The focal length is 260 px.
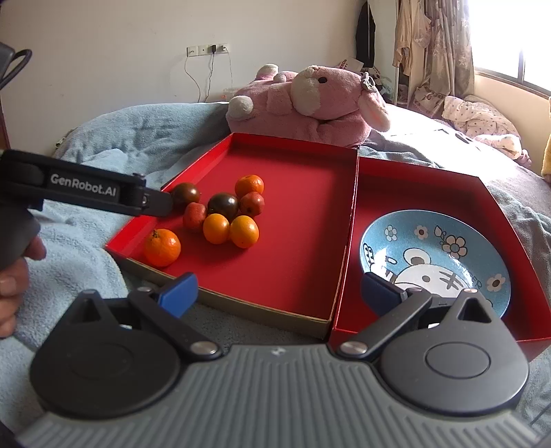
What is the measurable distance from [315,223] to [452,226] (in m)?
0.203

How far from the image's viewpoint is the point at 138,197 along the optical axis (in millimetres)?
121

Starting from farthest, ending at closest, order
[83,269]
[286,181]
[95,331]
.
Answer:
[286,181]
[83,269]
[95,331]

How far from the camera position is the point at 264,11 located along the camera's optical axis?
5.590 ft

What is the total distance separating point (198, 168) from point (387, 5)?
2.467 meters

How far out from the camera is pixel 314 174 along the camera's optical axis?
40.4 centimetres

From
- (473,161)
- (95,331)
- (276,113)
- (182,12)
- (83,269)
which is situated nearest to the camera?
(95,331)

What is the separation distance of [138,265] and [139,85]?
6.837 feet

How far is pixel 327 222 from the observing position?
31.4 cm

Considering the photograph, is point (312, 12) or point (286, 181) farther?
point (312, 12)

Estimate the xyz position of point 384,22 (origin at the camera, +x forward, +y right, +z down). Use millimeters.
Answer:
(1749, 976, -1771)

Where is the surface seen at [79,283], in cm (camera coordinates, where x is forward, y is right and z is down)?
(16.2, -17.0, 6.0)

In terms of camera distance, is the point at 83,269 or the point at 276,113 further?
the point at 276,113

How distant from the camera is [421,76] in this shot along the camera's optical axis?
185.3 centimetres

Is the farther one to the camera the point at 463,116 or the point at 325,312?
the point at 463,116

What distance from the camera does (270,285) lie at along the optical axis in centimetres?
23.9

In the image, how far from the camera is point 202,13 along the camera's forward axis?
155.8 cm

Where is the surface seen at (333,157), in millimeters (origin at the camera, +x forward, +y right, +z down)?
(436, 95, -97)

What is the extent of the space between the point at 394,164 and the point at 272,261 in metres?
0.272

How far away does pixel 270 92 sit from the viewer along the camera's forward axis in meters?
0.552

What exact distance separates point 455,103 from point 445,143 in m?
1.175

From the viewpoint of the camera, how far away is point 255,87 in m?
0.607

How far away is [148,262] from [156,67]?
2054mm
